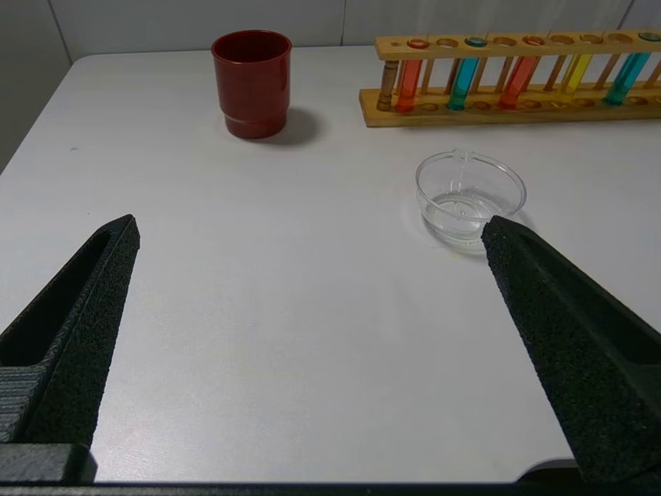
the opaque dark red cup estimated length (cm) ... 11.5
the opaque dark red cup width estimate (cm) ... 7.3
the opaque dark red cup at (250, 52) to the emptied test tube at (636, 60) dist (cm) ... 40.3
